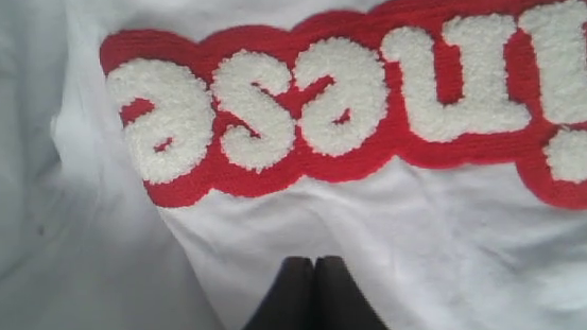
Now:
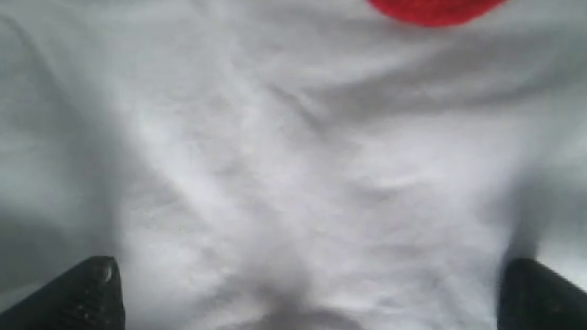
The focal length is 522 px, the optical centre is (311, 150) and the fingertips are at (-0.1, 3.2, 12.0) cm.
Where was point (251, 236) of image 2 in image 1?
out of view
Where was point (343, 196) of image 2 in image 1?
[537, 316]
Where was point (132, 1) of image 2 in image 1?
[392, 201]
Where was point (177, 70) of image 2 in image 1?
[419, 239]
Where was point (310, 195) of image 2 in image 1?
[513, 317]
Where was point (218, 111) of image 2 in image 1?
[445, 263]
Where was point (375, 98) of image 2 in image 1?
[549, 252]
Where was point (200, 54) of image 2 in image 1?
[433, 229]
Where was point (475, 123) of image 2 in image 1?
out of view
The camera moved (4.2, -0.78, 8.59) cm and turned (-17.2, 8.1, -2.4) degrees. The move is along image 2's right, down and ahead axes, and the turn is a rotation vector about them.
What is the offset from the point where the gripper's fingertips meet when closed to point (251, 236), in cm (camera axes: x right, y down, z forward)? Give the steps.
In image 1: out of view, so can't triangulate
Depth by eye ≈ 12.6 cm
Right of the camera = (x − centre x) × depth / focal length = (251 − 311) × 12.6 / 522 = -1.4 cm
Down from the camera = (y − centre y) × depth / focal length = (236 − 150) × 12.6 / 522 = 2.1 cm
From the fingertips = (right, down, depth) − fingertips = (-1.4, 2.1, 12.6) − (-0.1, 3.2, 12.0) = (-1.3, -1.1, 0.6) cm
Would closing now pinch that exact spot? maybe
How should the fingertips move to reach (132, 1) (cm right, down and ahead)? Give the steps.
In image 1: (392, 201)
Lens distortion: small
With the camera's turn undone = (392, 201) rotated by (17.2, -8.1, 2.4) degrees = (319, 45)
Disparity in x = 319 − 132 = 187 px
Pixels from centre = 319 − 311 = 8 px
Depth = (focal length × move right − pixels from centre × move ahead) / disparity = (522 × 4.2 − 8 × 8.59) / 187 = (2192.4 − 68.72) / 187 = 2123.68 / 187 = 11.4 cm
Right of the camera = (x − centre x) × depth / focal length = (132 − 311) × 11.4 / 522 = -3.9 cm
Down from the camera = (y − centre y) × depth / focal length = (1 − 150) × 11.4 / 522 = -3.3 cm
From the fingertips = (right, down, depth) − fingertips = (-3.9, -3.3, 11.4) − (-0.1, 3.2, 12.0) = (-3.8, -6.5, -0.6) cm
Would closing now pinch that exact spot? no
